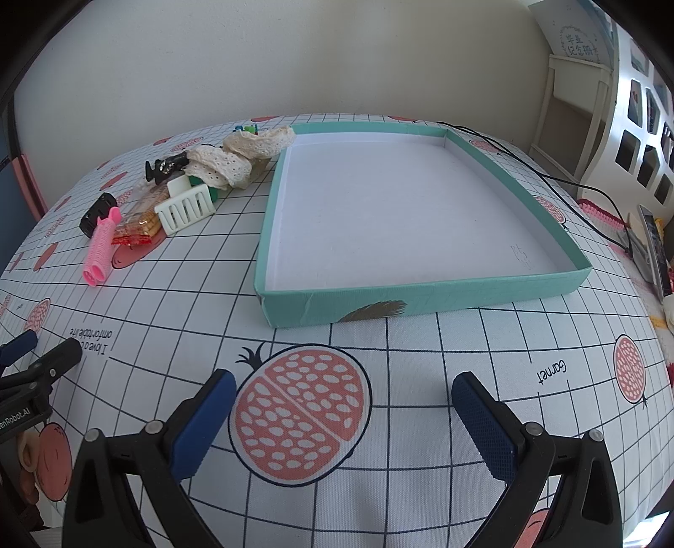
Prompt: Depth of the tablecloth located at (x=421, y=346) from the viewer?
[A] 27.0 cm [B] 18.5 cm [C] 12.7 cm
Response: [C]

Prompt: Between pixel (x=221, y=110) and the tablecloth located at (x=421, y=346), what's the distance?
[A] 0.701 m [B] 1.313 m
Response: [A]

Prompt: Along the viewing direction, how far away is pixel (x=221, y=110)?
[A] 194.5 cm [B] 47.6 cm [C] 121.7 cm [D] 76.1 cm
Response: [B]

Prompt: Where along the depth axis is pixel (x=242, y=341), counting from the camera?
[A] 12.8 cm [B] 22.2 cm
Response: [A]

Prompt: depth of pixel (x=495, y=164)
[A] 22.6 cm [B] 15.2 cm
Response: [A]

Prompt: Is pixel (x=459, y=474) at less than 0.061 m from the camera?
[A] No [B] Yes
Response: [A]

